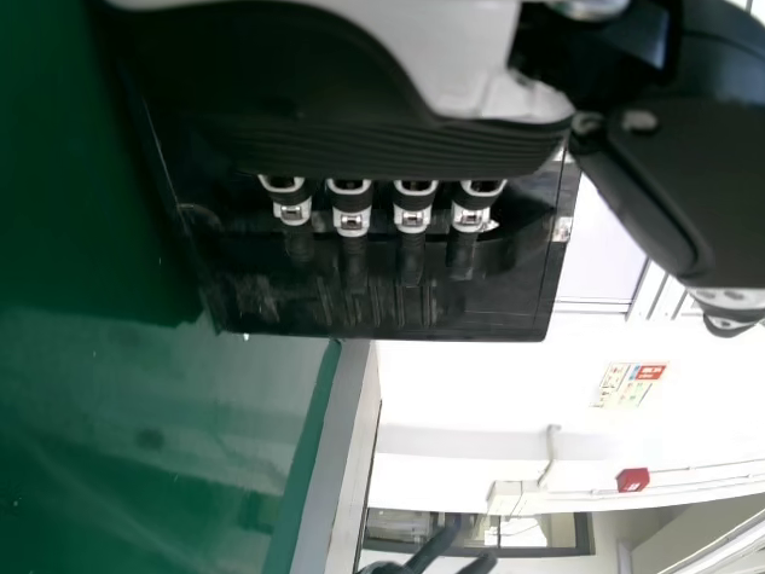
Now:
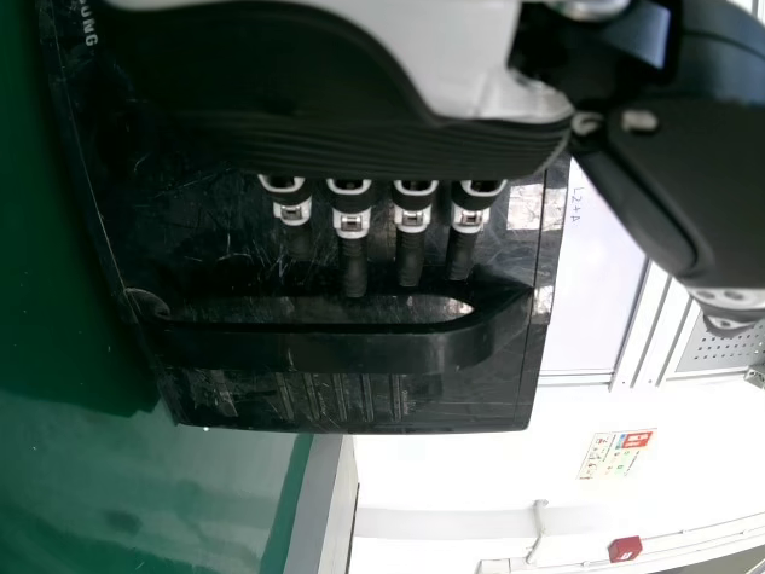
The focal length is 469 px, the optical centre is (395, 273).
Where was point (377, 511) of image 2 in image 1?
[398, 428]
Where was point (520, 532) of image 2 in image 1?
[533, 455]
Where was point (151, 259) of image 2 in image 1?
[204, 177]
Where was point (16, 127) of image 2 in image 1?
[75, 61]
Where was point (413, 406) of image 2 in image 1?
[441, 314]
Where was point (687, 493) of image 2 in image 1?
[695, 430]
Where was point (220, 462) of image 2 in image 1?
[256, 372]
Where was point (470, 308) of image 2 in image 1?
[496, 224]
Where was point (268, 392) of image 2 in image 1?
[309, 298]
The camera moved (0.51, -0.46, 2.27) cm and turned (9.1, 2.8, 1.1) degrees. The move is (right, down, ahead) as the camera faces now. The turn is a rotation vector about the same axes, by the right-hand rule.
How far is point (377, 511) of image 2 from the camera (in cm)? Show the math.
In image 1: (398, 428)
Lens distortion: too large to triangulate
Depth by eye ≈ 104.5 cm
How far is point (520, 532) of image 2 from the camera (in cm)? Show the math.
In image 1: (533, 455)
Lens distortion: too large to triangulate
Depth by eye ≈ 98.5 cm
